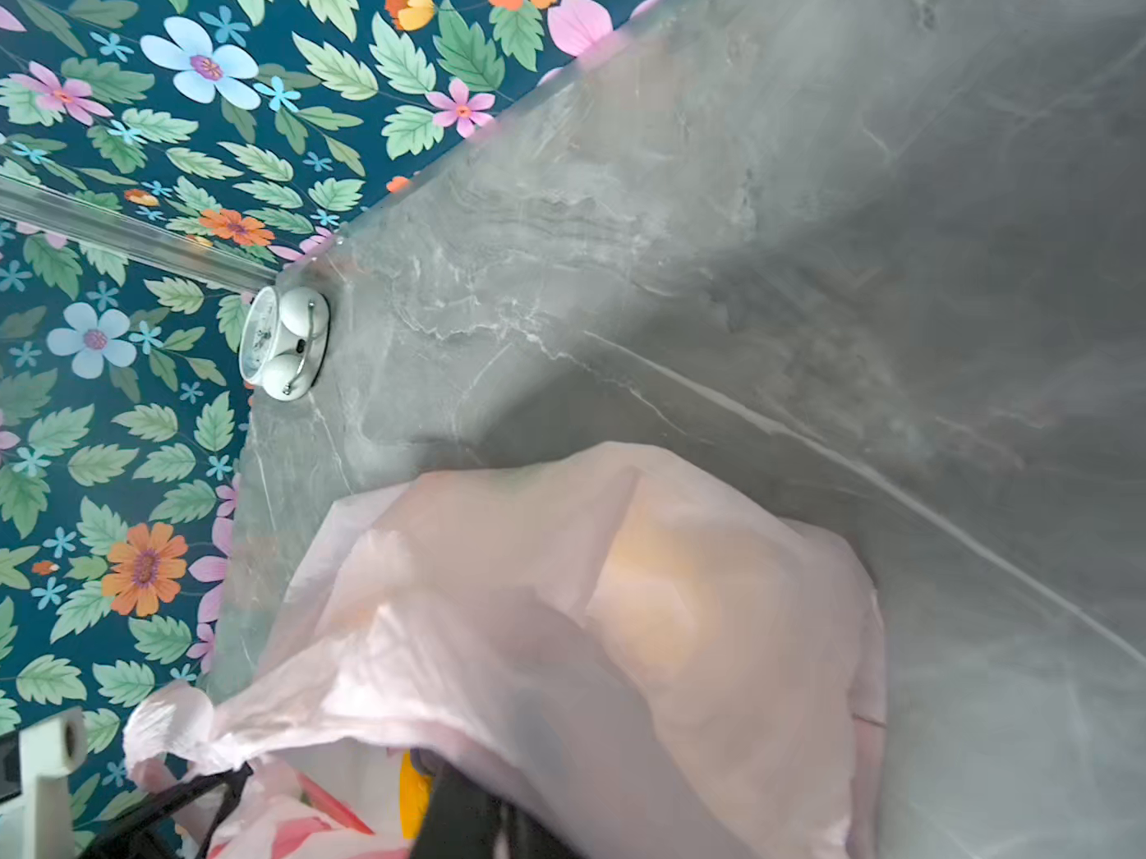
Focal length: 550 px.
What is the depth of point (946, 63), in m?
0.22
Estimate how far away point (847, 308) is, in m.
0.23
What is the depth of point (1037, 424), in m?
0.18
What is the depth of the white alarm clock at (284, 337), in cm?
52.5
